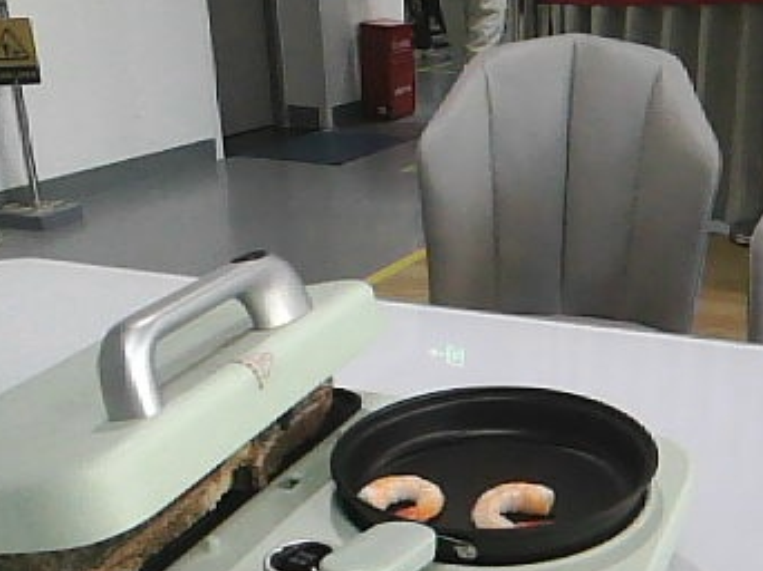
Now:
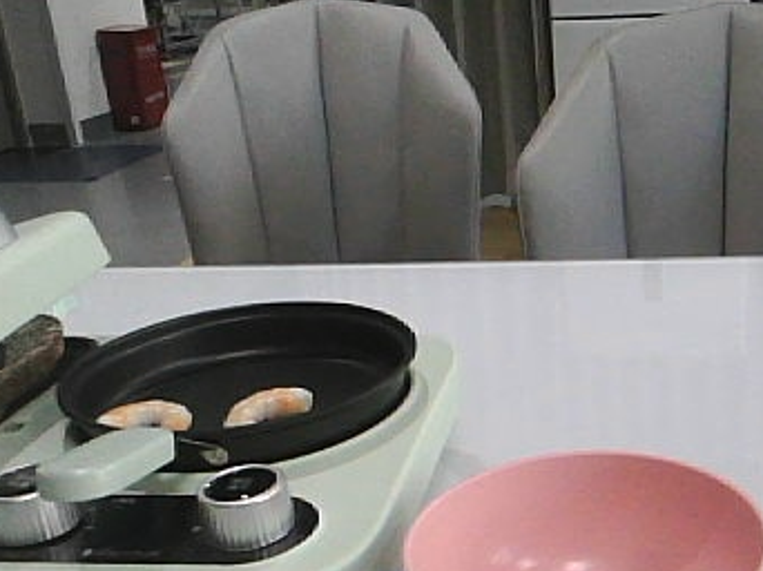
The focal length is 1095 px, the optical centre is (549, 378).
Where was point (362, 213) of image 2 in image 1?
[590, 245]
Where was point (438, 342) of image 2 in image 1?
[674, 449]
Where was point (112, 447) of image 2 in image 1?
[384, 548]
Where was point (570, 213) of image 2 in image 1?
out of view
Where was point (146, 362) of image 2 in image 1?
[404, 432]
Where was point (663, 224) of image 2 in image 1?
out of view
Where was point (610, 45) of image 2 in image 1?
out of view
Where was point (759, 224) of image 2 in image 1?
out of view
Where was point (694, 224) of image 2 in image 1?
out of view
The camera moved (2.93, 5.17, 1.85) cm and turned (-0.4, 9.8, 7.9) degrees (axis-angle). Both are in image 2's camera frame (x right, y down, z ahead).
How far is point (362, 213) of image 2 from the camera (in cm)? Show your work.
In image 1: (590, 245)
Lens distortion: small
With the camera's turn undone = (590, 245) rotated by (0.4, -9.8, -7.9) degrees = (383, 245)
Shift in y = 245 − 213 = 32 px
Pixels from centre = 245 − 378 = -133 px
Depth = (focal length × move down − pixels from centre × move ahead) ÷ shift = (1095 × 5.17 − (-133) × 1.85) ÷ 32 = (5661.15 − (-246.05)) ÷ 32 = 5907.2 ÷ 32 = 184.6 cm
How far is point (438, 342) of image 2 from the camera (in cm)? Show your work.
In image 1: (674, 449)
Lens distortion: small
With the camera's turn undone = (674, 449) rotated by (0.4, -9.8, -7.9) degrees = (495, 436)
Shift in y = 436 − 342 = 94 px
Pixels from centre = 436 − 378 = 58 px
Depth = (focal length × move down − pixels from centre × move ahead) ÷ shift = (1095 × 5.17 − 58 × 1.85) ÷ 94 = (5661.15 − 107.3) ÷ 94 = 5553.85 ÷ 94 = 59.1 cm
